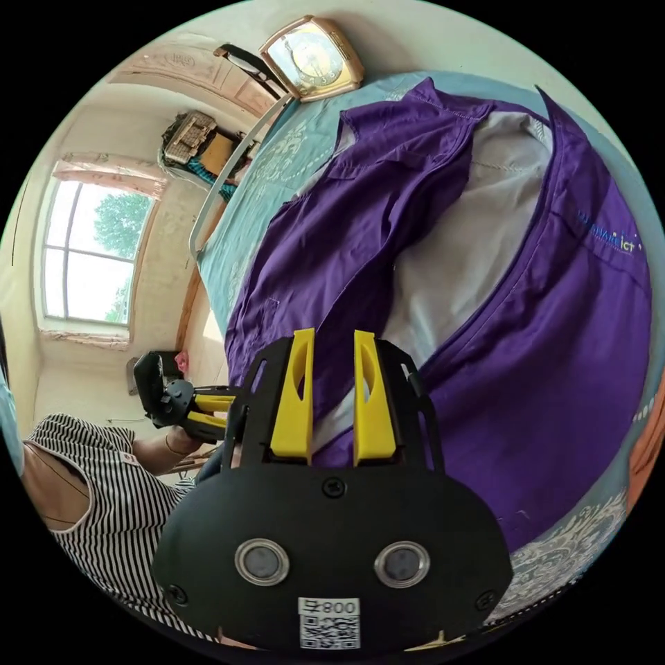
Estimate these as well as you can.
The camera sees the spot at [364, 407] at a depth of 7.4 centimetres.
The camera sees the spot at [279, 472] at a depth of 4.7 centimetres.
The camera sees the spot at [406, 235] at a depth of 21.4 centimetres.
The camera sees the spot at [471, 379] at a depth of 17.3 centimetres.
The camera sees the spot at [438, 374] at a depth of 19.1 centimetres.
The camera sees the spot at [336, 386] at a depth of 26.3 centimetres.
